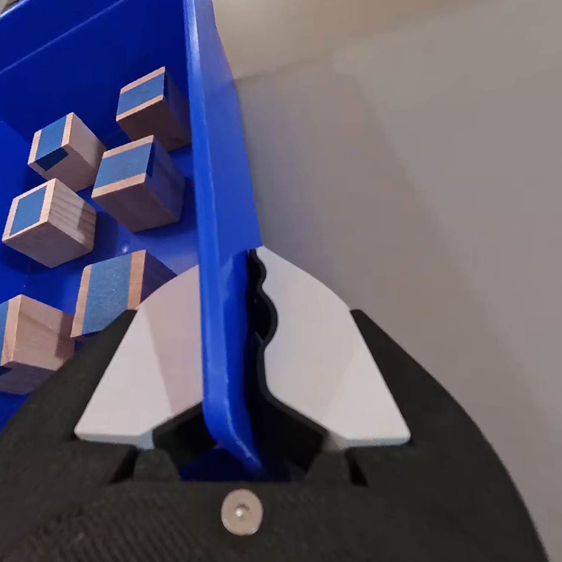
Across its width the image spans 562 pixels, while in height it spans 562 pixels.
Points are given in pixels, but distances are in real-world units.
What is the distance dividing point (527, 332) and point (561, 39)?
0.166 metres

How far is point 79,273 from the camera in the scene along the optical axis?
225 millimetres

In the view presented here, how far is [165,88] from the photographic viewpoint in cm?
22.1

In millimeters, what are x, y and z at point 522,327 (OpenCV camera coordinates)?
(96, 18, 155)

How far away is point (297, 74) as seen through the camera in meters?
0.251

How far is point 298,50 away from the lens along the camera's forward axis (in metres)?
0.261

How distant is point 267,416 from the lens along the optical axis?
0.248 feet

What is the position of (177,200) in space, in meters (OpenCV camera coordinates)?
(-0.069, -0.053, 0.216)

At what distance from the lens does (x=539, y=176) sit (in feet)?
0.578

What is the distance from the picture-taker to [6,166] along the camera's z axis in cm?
24.8

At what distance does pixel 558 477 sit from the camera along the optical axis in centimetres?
13.4

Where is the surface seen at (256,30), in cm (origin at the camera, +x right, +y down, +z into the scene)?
(-2.4, -21.3, 28.6)

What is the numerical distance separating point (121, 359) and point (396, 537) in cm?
6.2

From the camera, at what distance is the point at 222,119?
0.461 ft
